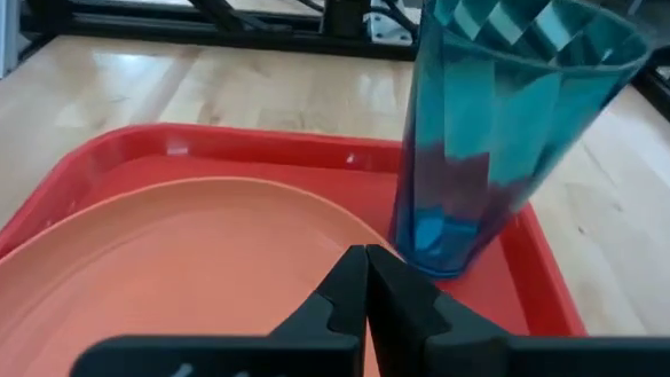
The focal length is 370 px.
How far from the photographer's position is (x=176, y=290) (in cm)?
21.7

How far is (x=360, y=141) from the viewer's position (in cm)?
30.5

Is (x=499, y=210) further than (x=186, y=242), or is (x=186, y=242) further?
(x=186, y=242)

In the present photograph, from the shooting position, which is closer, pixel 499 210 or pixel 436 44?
pixel 436 44

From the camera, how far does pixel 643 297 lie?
248 mm

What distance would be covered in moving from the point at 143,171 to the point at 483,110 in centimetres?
25.5

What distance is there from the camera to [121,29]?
44.7cm

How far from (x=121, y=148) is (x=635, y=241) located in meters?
0.404

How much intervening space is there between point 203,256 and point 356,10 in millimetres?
342

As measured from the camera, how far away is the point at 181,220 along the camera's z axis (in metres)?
0.238

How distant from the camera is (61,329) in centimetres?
18.7

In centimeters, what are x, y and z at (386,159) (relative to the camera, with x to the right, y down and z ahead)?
(4.2, -2.3, 30.7)

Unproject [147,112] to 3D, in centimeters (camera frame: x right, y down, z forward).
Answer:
(-17.9, -7.2, 34.9)

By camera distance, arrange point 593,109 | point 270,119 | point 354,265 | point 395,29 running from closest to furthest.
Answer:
point 354,265 < point 593,109 < point 270,119 < point 395,29

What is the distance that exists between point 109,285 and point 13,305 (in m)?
0.043

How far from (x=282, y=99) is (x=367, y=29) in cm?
15.9

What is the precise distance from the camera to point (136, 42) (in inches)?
17.60

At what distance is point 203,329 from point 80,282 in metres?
0.074

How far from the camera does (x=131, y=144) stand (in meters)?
0.294

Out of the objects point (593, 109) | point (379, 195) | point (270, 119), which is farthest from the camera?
point (270, 119)

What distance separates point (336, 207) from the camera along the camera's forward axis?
23.4 centimetres

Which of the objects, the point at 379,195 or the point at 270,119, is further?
the point at 270,119

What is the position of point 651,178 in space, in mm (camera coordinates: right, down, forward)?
(285, -9, 337)
